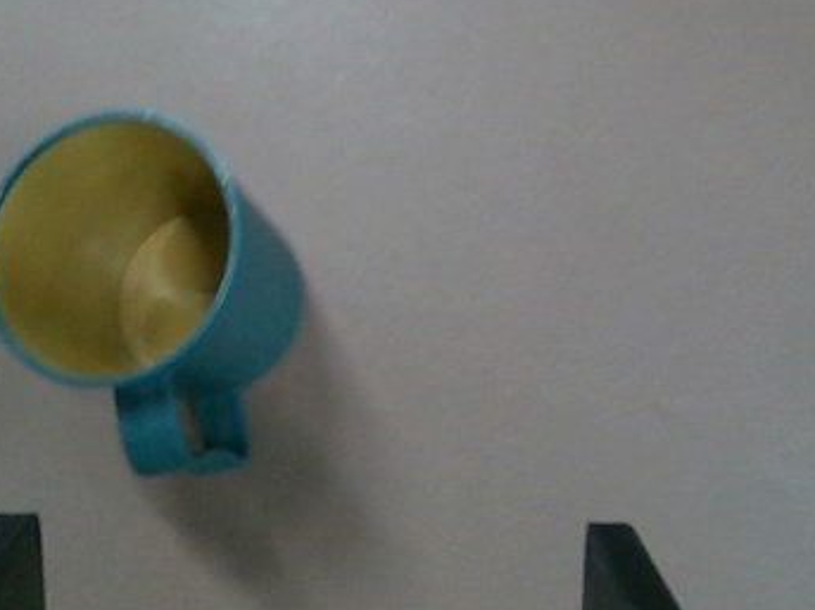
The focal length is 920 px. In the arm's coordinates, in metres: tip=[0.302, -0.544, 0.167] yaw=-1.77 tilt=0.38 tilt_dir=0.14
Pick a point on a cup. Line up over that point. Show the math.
Cup: at (136, 278)
Where the gripper would land: (414, 525)
Gap right in the image ≈ -0.106 m
Gap up in the image ≈ 0.095 m
Image right, in the arm's axes = (cos(yaw), sin(yaw)) = (cos(-1.77), sin(-1.77)) = (-0.198, -0.980)
Image up, in the arm's axes = (-sin(yaw), cos(yaw)) = (0.980, -0.198)
Move = gap right × image right + gap up × image up = -0.106 × (-0.198, -0.980) + 0.095 × (0.980, -0.198) = (0.114, 0.085) m
New position = tip + move = (0.302, -0.544) + (0.114, 0.085) = (0.416, -0.459) m
Length of the move = √(0.114² + 0.085²) = 0.142 m
Lined up already (within 0.02 m)? 0.142 ≥ 0.02, so no
